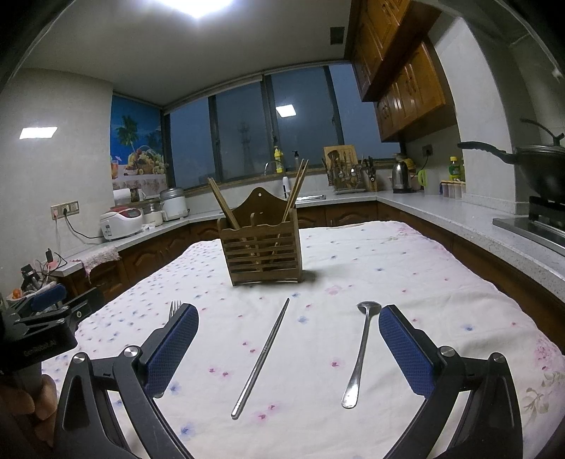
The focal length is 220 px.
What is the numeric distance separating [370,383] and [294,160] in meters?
2.062

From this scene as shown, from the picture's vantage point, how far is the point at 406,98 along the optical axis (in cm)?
99.4

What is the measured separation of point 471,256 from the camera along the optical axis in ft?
1.199

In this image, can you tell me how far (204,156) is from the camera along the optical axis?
2.151 metres

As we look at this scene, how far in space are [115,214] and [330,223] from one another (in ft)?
4.865

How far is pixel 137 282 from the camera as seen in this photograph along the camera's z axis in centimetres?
103.9

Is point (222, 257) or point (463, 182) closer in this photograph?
point (222, 257)

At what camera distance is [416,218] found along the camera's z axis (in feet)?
2.354

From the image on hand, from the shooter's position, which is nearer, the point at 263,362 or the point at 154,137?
the point at 263,362

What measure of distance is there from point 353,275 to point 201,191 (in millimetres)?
2092

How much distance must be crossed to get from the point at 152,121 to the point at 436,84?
8.644 ft

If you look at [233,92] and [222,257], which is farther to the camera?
[233,92]

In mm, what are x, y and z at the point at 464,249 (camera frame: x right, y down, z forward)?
(436, 19, 398)

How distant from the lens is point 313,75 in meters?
1.776

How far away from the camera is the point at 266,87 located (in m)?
1.866

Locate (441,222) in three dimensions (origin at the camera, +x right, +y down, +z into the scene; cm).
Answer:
(44.8, -5.5, 50.8)

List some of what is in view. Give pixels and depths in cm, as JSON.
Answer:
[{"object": "long-handled steel spoon", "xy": [360, 353], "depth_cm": 20.3}]

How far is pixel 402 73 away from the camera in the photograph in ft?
2.978
